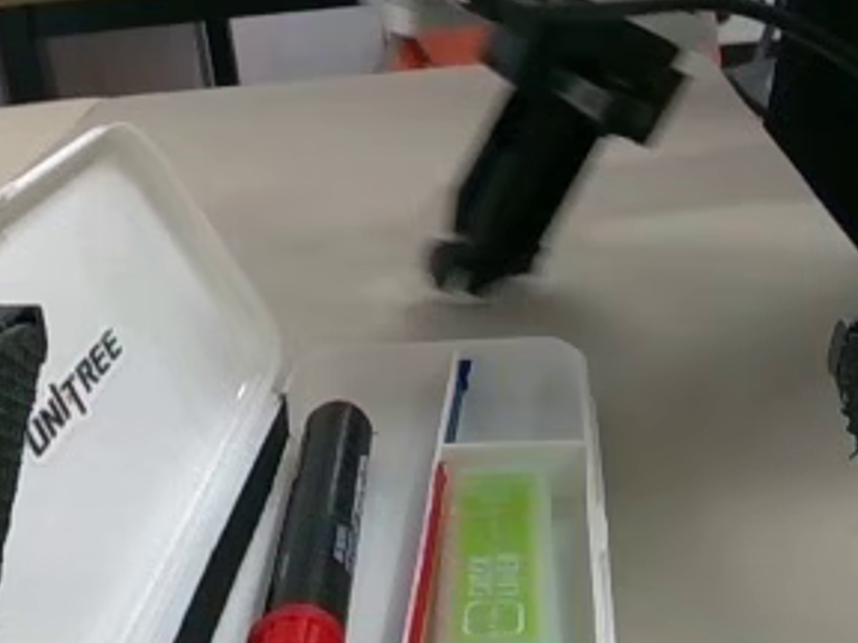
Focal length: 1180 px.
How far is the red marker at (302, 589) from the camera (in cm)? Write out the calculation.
Actual span: about 1.8 cm
Edges: (268, 584), (351, 597)
Apparent span = sqrt((351 - 268)^2 + (597 - 584)^2) = 84 px
Distance = focal length * actual span / apparent span = 1180 * 1.8 / 84 = 25.3 cm
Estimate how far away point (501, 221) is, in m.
0.393
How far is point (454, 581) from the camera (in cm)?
24.8
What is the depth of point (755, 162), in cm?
52.5
